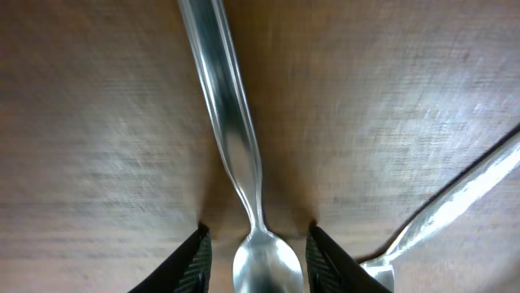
**the move, not forward, that aims the claw at the spoon @ 268,272, in metres?**
Right: 0.004m / down: 0.015m.

**Relative to the gripper, where exactly is the utensil handle @ 203,12: left/right, above/below, ahead/behind, in metres?**
Left: 0.010m / up: 0.073m / back: 0.016m.

**How far from the camera would you say the spoon @ 268,272 is, in metres?**
0.101m.

